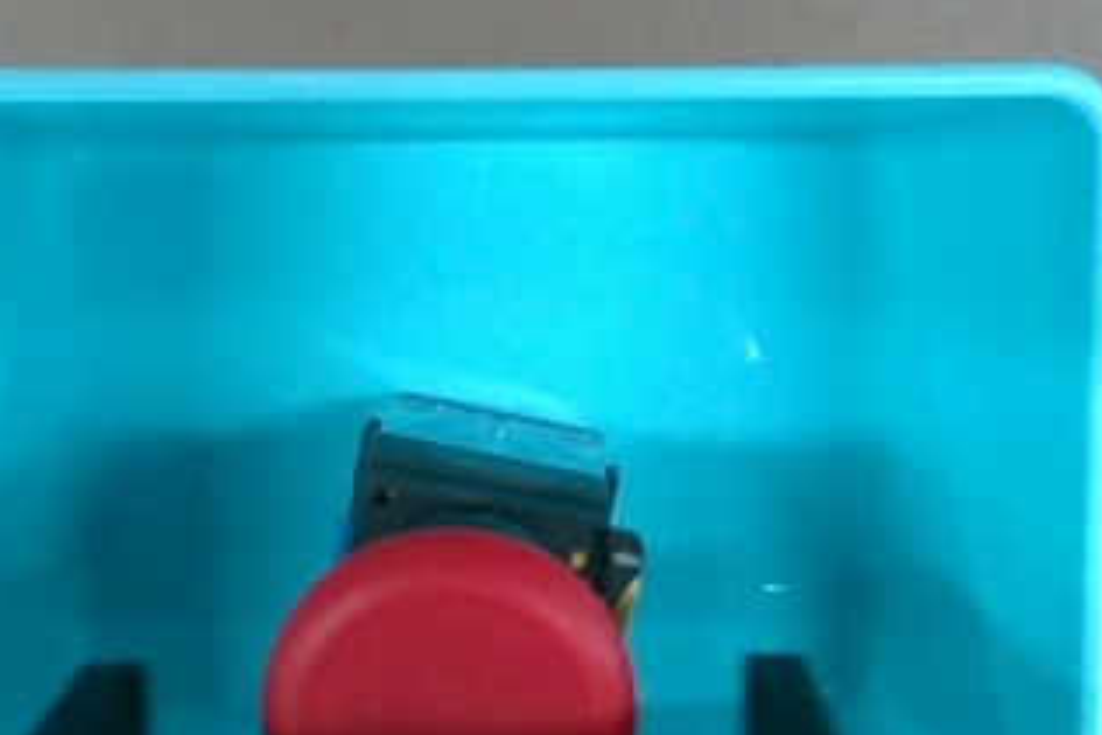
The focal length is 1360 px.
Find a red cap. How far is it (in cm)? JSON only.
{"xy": [446, 680], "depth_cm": 13.7}
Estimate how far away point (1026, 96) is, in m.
0.14
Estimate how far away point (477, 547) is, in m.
0.14
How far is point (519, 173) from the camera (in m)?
0.21
